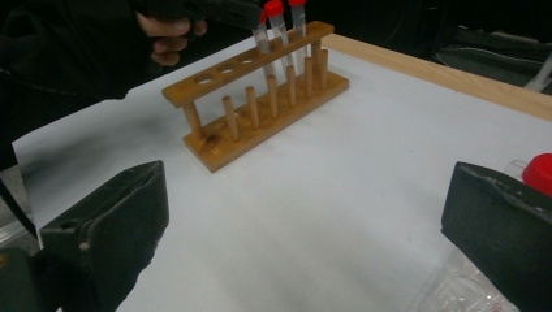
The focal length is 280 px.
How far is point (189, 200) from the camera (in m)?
0.298
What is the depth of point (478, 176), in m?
0.073
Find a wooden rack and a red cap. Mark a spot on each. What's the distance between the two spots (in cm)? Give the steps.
Wooden rack: pixel (219, 141), depth ~ 33.9 cm
Red cap: pixel (537, 172), depth ~ 13.0 cm
Difference across the image ~ 19.0 cm
Depth difference = 33.9 - 13.0 = 20.9 cm
Total distance = sqrt(difference across the image**2 + depth difference**2) = sqrt(19.0**2 + 20.9**2) = 28.2 cm
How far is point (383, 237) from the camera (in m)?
0.247
